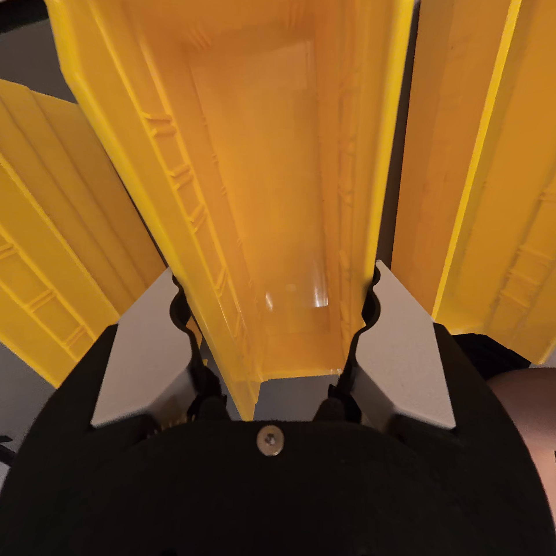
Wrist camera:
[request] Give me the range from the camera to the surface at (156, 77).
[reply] Depth: 0.111 m.
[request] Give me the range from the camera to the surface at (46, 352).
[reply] Depth: 0.202 m.
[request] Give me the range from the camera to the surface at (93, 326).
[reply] Depth: 0.241 m.
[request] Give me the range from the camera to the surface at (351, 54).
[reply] Depth: 0.096 m.
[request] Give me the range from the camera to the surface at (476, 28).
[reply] Depth: 0.109 m.
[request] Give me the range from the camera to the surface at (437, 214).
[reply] Depth: 0.155 m.
